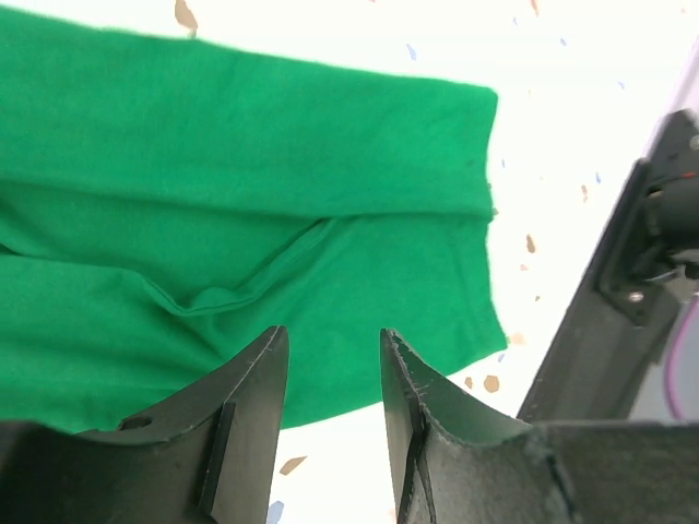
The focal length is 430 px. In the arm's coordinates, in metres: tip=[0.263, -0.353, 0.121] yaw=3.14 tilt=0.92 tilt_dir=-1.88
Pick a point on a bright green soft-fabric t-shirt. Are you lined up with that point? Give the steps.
Bright green soft-fabric t-shirt: at (202, 195)
Spot straight below the gripper: (273, 311)
Error right in the image ≈ -0.039 m
Error up in the image ≈ 0.062 m
Image right, in the arm's axes = (cos(yaw), sin(yaw)) = (cos(3.14), sin(3.14)) = (-1.000, 0.002)
Image up, in the arm's axes = (-sin(yaw), cos(yaw)) = (-0.002, -1.000)
Move = error right × image right + error up × image up = -0.039 × (-1.000, 0.002) + 0.062 × (-0.002, -1.000) = (0.039, -0.062) m
Target = tip + move = (0.263, -0.353) + (0.039, -0.062) = (0.302, -0.415) m
Length of the move = √(0.039² + (-0.062)²) = 0.073 m
Lined up (within 0.02 m)? 0.073 ≥ 0.02, so no
